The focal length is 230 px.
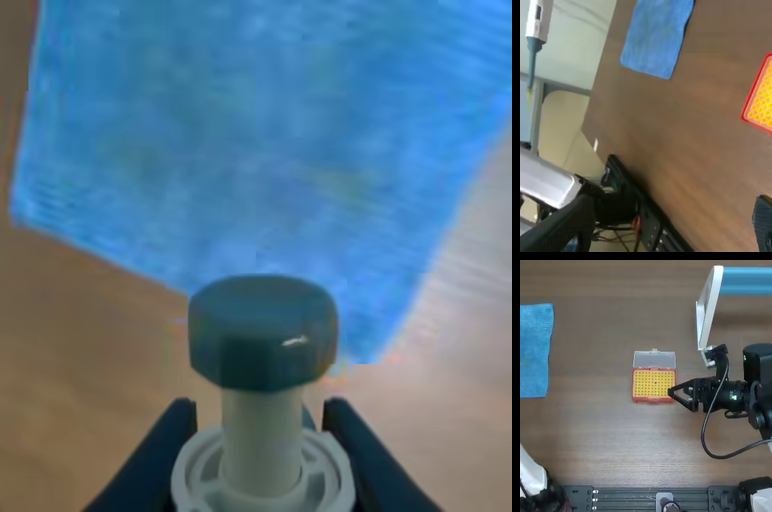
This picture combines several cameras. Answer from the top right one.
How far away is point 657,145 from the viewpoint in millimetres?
509

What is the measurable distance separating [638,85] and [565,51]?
1203 millimetres

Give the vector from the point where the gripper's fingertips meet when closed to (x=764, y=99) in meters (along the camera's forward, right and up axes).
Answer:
(0.148, 0.123, 0.062)

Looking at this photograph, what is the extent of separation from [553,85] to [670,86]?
3.811ft

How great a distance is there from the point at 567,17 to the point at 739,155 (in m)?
1.61

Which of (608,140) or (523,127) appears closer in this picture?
(608,140)

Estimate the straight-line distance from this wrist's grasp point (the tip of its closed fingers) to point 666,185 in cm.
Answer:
37.5

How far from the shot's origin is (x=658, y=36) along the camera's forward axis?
57.2 cm

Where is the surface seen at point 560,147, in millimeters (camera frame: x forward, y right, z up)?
(1530, -534, -141)

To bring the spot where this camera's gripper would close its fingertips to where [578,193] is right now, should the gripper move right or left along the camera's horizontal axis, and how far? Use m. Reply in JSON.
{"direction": "left", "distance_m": 0.128}

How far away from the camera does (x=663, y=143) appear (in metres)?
0.49

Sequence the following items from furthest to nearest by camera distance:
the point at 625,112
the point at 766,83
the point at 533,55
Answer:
the point at 625,112 > the point at 533,55 > the point at 766,83

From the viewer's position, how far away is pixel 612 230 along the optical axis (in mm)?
479

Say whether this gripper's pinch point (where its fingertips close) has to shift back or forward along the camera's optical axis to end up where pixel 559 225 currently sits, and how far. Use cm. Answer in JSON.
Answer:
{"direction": "back", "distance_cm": 2.3}

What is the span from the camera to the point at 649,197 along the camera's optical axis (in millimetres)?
495

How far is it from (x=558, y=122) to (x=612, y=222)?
116.6 centimetres

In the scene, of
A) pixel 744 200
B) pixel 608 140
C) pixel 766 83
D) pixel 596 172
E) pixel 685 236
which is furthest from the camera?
pixel 596 172

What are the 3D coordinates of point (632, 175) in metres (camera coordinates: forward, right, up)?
(0.572, -0.030, -0.123)

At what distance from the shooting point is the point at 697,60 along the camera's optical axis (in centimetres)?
44.0

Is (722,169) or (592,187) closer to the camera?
(722,169)

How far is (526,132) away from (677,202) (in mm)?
1198

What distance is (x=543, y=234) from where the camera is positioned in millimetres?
70

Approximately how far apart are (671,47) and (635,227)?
40.0 centimetres

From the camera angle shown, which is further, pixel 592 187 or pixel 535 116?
pixel 535 116

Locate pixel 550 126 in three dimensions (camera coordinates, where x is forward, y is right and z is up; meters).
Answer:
(1.479, -0.577, -0.003)

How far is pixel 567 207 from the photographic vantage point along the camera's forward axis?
0.09 m

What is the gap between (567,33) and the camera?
5.306 ft
